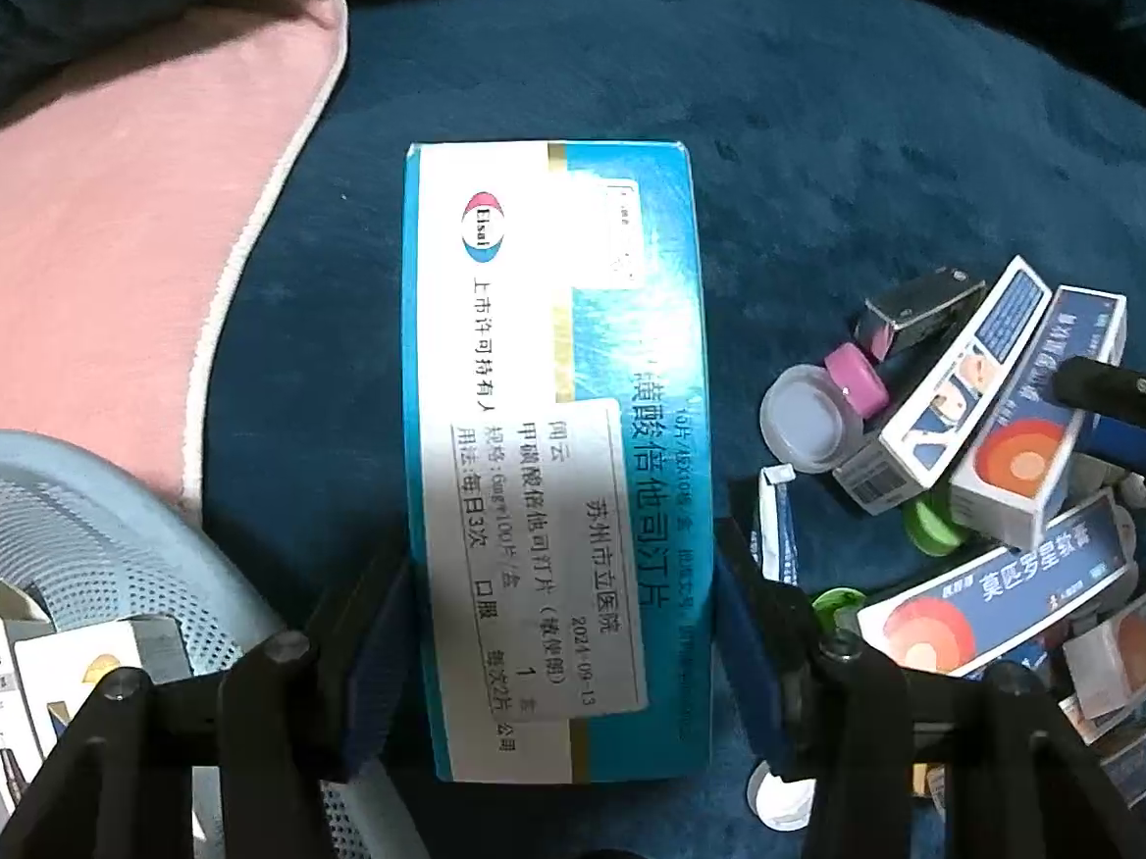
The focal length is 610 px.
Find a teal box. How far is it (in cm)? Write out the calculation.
Position in the image: (550, 275)
Opposite edges: (407, 466), (709, 456)
Apparent size = √((709 − 407)² + (466 − 456)²) = 302 px
Actual size ≈ 5.1 cm
Depth = focal length × actual size / apparent size = 610 × 5.1 / 302 = 10.3 cm
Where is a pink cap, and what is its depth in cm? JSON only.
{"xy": [850, 368], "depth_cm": 20.9}
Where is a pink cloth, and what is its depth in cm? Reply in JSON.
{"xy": [65, 311], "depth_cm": 21.4}
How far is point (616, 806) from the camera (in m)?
0.167
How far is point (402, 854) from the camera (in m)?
0.100
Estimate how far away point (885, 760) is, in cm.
5.0
